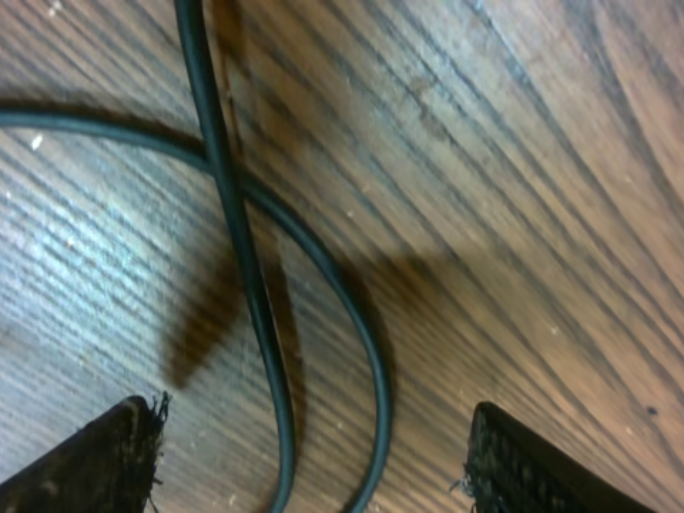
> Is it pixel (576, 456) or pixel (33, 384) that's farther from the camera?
Pixel (576, 456)
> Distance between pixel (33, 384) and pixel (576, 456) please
5.3 inches
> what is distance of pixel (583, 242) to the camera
3.8 inches
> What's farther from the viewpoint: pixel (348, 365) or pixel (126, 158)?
Pixel (348, 365)
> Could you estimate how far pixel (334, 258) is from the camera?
3.7 inches
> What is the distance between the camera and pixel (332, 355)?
4.1 inches
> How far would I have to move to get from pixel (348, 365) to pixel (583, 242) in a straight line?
2.2 inches
